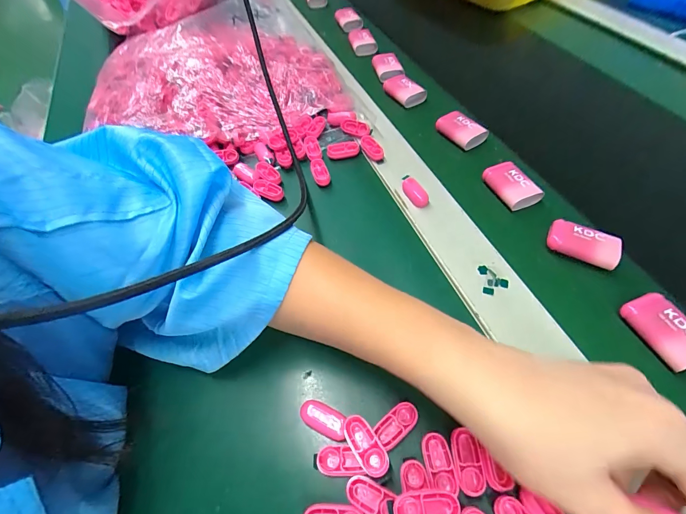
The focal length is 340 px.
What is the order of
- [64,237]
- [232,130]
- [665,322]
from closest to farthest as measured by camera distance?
[64,237] → [665,322] → [232,130]

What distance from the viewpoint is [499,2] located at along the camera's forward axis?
552 millimetres

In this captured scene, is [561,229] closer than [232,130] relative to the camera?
Yes

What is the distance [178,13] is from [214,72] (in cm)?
17.7

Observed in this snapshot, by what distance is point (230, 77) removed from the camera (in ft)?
1.235

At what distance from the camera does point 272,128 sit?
35.8 centimetres

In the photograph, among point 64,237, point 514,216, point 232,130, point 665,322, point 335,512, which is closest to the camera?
point 64,237

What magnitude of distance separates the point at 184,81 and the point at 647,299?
46.6cm

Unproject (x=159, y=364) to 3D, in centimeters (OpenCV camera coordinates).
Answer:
(-13.0, 7.6, 24.0)

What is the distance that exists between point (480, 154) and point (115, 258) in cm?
34.8

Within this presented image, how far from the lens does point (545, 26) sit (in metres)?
0.603

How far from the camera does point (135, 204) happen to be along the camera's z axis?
0.192m

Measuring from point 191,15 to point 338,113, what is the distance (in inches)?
10.07

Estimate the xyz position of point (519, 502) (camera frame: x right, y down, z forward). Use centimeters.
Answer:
(9.7, 13.4, 18.6)

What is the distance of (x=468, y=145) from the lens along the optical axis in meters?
0.368

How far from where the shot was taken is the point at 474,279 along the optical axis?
275 mm

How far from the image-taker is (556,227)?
0.961 ft

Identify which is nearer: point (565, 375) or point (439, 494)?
point (565, 375)

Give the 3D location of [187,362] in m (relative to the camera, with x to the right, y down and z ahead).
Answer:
(-0.108, 0.073, 0.234)

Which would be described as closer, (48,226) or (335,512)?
(48,226)

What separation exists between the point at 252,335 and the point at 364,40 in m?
0.469

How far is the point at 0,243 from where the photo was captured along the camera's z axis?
148 mm

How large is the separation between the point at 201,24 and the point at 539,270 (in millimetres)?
504
